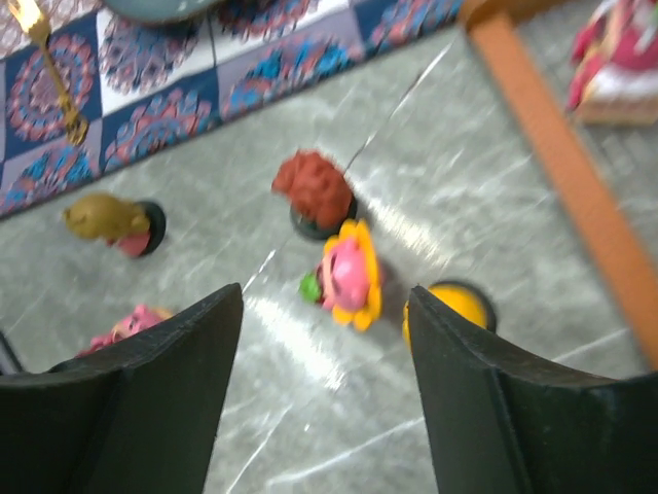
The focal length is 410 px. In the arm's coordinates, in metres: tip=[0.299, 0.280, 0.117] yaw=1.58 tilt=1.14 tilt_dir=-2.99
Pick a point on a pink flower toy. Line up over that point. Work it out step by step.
Pink flower toy: at (348, 276)
Going straight down, the gripper lands at: (363, 309)
Offset right in the picture ≈ -0.005 m
Offset up in the picture ≈ 0.015 m
Picture right, in the arm's axes = (cos(yaw), sin(yaw)) = (cos(1.58), sin(1.58)) = (-0.009, 1.000)
Picture up, in the arm's axes = (-sin(yaw), cos(yaw)) = (-1.000, -0.009)
Move = offset right × picture right + offset up × picture up = -0.005 × (-0.009, 1.000) + 0.015 × (-1.000, -0.009) = (-0.015, -0.005) m
New position = tip + move = (0.299, 0.280) + (-0.015, -0.005) = (0.284, 0.275) m
Length of the move = √((-0.015)² + (-0.005)²) = 0.016 m
Lined up before the move (within 0.02 m)? 0.016 < 0.02, so yes
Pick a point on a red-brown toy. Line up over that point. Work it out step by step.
Red-brown toy: at (314, 187)
Going straight down, the gripper lands at: (363, 309)
Offset right in the picture ≈ -0.023 m
Offset up in the picture ≈ 0.063 m
Picture right, in the arm's axes = (cos(yaw), sin(yaw)) = (cos(1.58), sin(1.58)) = (-0.009, 1.000)
Picture up, in the arm's axes = (-sin(yaw), cos(yaw)) = (-1.000, -0.009)
Move = offset right × picture right + offset up × picture up = -0.023 × (-0.009, 1.000) + 0.063 × (-1.000, -0.009) = (-0.063, -0.024) m
New position = tip + move = (0.299, 0.280) + (-0.063, -0.024) = (0.236, 0.256) m
Length of the move = √((-0.063)² + (-0.024)²) = 0.067 m
Lined up before the move (within 0.02 m)? 0.067 ≥ 0.02, so no
